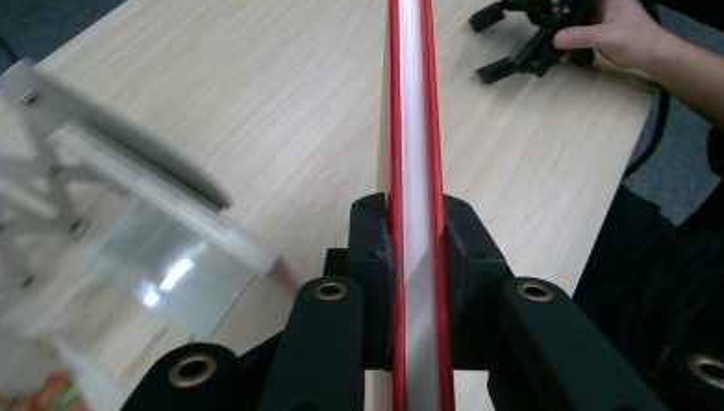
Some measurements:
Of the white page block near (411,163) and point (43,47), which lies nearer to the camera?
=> white page block near (411,163)
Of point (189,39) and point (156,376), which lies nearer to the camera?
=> point (156,376)
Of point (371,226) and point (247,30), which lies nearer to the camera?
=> point (371,226)
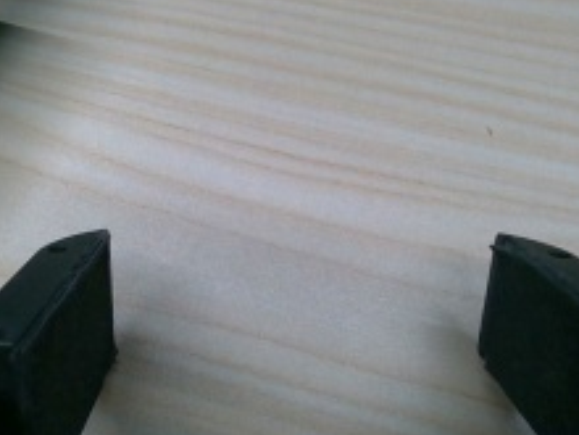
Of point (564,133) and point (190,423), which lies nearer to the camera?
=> point (190,423)
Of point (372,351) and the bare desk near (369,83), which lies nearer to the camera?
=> point (372,351)
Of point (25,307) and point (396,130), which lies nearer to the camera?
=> point (25,307)
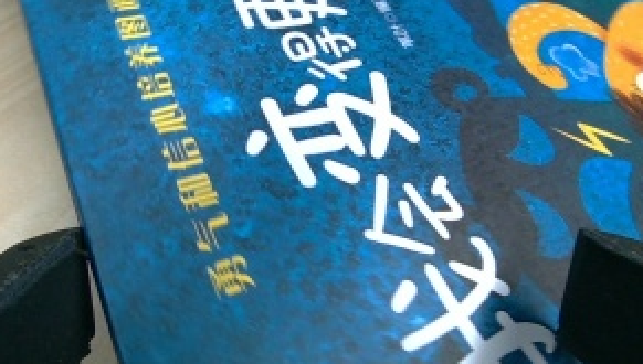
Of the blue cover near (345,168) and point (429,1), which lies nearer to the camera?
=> blue cover near (345,168)
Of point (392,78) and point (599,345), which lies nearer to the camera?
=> point (599,345)
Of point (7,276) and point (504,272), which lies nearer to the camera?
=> point (7,276)
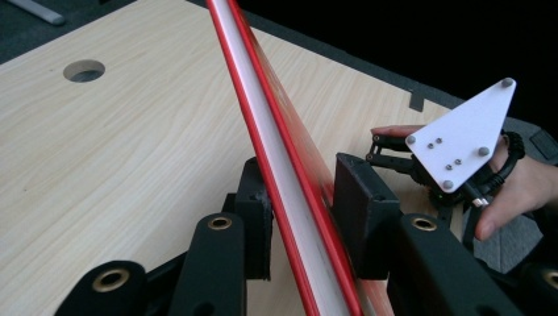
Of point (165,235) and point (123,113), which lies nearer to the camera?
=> point (165,235)
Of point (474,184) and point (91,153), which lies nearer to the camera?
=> point (474,184)
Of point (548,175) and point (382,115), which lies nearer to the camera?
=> point (548,175)
